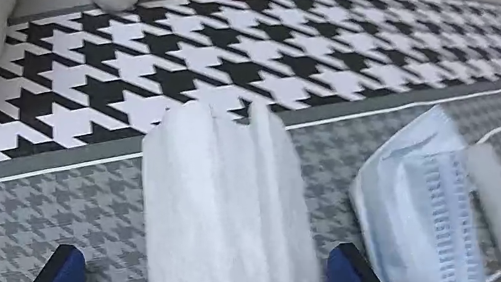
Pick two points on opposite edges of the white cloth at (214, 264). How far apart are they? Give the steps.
Physical size ~ 5.7 cm
Edge pixels: (148, 273), (315, 252)
Apparent size = sqrt((315 - 148)**2 + (273 - 252)**2) = 168 px
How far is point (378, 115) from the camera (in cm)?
18.3
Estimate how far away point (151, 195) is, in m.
0.139
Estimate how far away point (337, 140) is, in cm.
17.0
